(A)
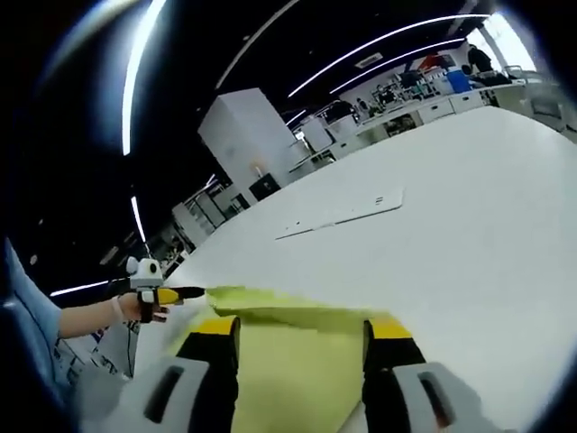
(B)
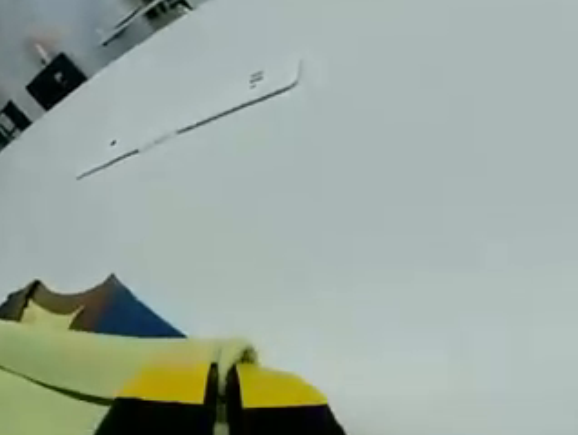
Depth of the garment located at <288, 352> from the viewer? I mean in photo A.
approximately 0.5 feet
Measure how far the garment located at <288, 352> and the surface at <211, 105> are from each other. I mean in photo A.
approximately 11.2 feet
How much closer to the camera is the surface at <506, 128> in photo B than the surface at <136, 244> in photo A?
13.9 feet
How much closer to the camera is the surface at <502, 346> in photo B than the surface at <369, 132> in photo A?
6.8 feet
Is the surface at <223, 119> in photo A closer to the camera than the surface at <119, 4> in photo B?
no
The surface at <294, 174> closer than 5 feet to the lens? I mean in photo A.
no
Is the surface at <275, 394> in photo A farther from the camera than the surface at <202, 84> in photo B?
no
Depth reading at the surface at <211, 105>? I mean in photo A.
approximately 7.8 feet
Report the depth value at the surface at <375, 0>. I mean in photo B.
approximately 1.1 feet
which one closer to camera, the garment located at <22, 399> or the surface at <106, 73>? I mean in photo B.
the garment located at <22, 399>
